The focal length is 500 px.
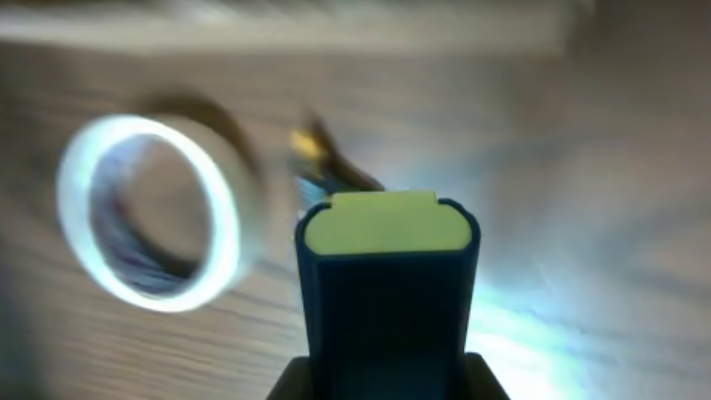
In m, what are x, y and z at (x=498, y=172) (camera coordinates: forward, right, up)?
(0.202, 0.059, 0.011)

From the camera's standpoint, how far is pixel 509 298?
0.684 ft

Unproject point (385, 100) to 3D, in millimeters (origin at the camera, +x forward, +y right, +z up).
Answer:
(212, 13, 42)

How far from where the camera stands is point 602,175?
18.9 cm

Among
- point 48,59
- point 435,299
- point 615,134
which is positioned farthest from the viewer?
point 48,59

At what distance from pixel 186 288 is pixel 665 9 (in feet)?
0.780

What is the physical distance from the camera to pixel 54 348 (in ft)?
1.021

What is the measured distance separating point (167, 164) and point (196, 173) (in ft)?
0.058

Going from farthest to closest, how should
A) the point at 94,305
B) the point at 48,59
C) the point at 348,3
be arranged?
the point at 94,305, the point at 48,59, the point at 348,3

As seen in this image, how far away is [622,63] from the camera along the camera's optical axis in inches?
7.09

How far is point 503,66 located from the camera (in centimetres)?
19.4

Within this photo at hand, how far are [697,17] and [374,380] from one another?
17.6 cm

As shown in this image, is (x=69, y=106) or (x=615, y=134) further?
(x=69, y=106)

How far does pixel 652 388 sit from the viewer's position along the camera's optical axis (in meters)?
0.194

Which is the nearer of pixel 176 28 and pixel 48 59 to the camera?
pixel 176 28

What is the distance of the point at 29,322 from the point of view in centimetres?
31.4

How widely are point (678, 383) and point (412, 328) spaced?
179 millimetres

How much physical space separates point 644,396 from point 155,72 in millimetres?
265

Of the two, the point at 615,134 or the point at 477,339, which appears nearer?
the point at 615,134

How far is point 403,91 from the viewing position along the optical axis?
0.686ft

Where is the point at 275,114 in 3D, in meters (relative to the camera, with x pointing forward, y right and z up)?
(0.231, -0.036, 0.039)

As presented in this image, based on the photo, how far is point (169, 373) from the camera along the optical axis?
283 mm

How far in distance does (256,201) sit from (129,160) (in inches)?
2.96
